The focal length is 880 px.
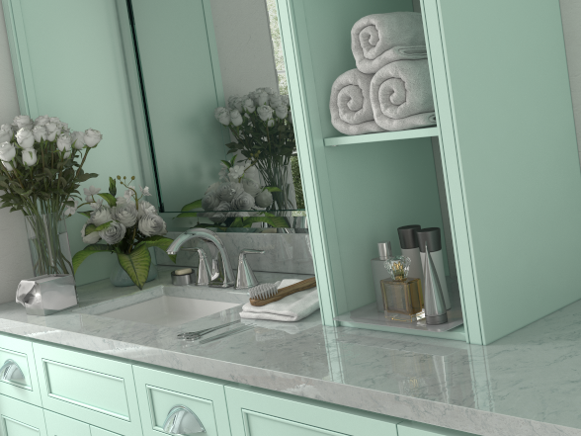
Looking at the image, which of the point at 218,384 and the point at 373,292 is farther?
the point at 373,292

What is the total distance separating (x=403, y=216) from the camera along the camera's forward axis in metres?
2.29

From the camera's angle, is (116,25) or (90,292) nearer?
(90,292)

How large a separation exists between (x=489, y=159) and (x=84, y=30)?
203 centimetres

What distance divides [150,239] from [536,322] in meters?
1.64

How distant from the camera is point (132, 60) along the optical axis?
340cm

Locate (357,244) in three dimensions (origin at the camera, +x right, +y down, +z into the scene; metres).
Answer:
(0.17, 0.07, 2.18)

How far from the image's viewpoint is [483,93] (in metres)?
1.79

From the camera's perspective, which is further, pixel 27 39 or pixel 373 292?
pixel 27 39

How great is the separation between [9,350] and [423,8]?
1.89 meters

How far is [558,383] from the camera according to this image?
1.51 m

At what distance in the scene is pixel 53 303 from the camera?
9.44ft

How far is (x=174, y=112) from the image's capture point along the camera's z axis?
3.27 m

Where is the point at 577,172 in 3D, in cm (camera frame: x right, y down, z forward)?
(68, -11, 202)

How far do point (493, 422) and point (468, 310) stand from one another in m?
0.40

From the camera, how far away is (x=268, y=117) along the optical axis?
287 cm

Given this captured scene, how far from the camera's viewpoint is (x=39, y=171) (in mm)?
3143

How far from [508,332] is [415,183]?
0.60 m

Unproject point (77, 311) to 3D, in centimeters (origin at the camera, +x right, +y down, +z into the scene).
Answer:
(-68, 30, 289)

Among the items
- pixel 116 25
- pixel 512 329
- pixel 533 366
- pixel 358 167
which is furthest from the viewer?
pixel 116 25

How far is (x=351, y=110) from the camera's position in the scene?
6.64ft

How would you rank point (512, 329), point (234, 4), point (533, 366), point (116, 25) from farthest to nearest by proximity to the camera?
point (116, 25), point (234, 4), point (512, 329), point (533, 366)

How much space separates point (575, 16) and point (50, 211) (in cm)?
195
